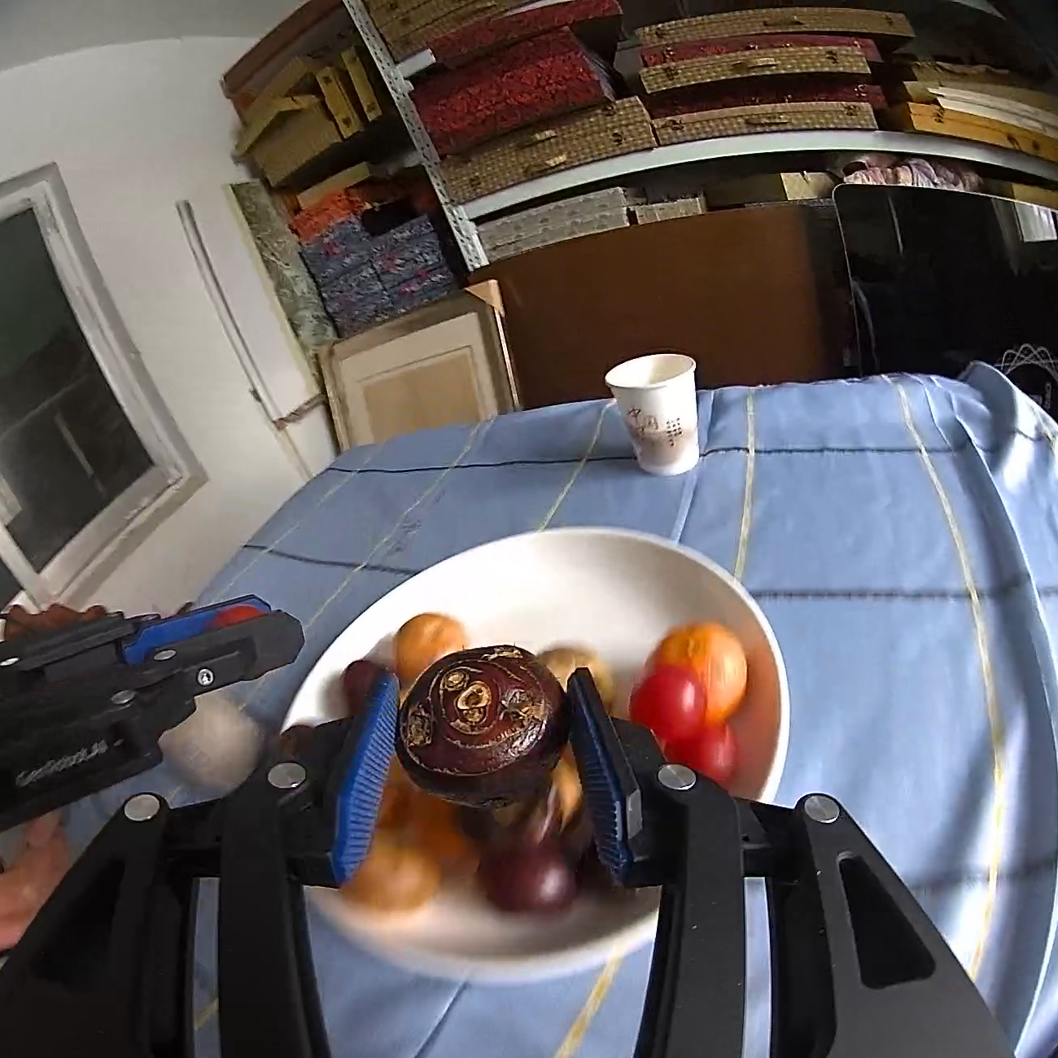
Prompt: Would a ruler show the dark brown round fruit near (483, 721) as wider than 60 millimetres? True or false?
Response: false

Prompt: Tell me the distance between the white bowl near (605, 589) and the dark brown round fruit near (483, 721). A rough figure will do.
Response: I get 198 millimetres.

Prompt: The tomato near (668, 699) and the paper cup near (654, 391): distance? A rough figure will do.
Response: ~249 millimetres

